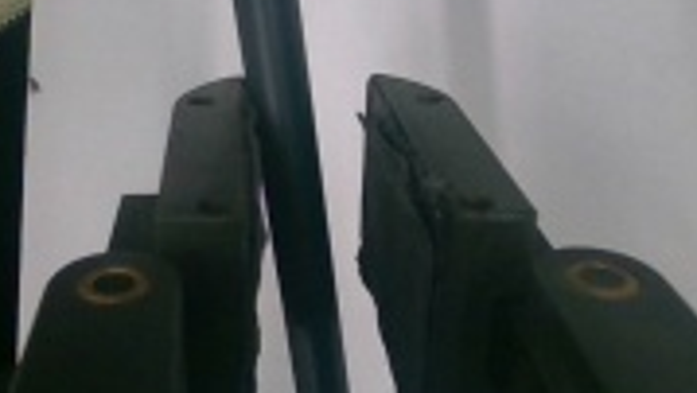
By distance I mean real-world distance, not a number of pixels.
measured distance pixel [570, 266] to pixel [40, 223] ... 0.13 metres
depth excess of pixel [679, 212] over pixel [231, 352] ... 0.07 metres
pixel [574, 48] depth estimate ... 0.15 metres
